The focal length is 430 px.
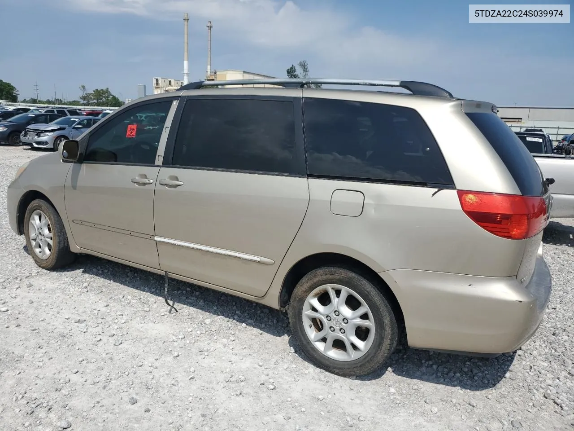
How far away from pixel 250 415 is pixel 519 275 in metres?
1.78

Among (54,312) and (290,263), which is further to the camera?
(54,312)

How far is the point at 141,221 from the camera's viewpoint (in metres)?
3.75

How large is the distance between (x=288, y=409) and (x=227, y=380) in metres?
0.48

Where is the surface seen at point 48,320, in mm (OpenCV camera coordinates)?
(-1984, 875, 3607)

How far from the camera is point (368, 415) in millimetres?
2627

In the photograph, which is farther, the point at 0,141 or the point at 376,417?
the point at 0,141

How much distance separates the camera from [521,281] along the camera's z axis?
2.56 meters

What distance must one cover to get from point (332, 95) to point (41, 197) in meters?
3.45

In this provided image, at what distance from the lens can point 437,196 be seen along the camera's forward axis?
254 centimetres

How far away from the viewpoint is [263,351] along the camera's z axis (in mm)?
3293

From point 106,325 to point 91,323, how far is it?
130mm

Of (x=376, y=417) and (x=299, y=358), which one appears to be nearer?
(x=376, y=417)

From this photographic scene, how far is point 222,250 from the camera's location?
3.34 meters

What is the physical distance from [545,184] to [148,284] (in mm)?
3629

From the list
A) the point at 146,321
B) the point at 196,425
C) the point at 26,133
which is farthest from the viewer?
the point at 26,133

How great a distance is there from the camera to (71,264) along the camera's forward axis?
4.84 meters

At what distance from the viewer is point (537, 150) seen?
304 inches

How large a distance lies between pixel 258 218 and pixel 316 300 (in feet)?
2.32

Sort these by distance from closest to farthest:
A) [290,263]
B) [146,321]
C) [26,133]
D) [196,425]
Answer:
[196,425]
[290,263]
[146,321]
[26,133]

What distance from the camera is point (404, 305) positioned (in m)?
2.69

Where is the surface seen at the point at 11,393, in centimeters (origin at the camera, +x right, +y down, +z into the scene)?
(-169, 110, 267)

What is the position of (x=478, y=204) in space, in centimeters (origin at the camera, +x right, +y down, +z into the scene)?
(108, -6, 245)
